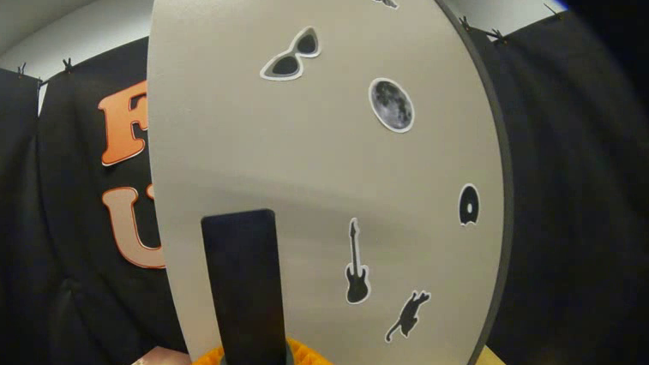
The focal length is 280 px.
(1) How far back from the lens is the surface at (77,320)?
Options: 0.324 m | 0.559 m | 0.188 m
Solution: 0.559 m
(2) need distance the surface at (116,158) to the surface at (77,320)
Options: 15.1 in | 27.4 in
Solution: 27.4 in
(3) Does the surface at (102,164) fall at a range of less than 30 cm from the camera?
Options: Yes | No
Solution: No
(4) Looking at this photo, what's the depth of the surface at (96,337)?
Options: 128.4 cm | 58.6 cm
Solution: 58.6 cm
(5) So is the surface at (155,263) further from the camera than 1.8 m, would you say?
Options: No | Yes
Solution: No
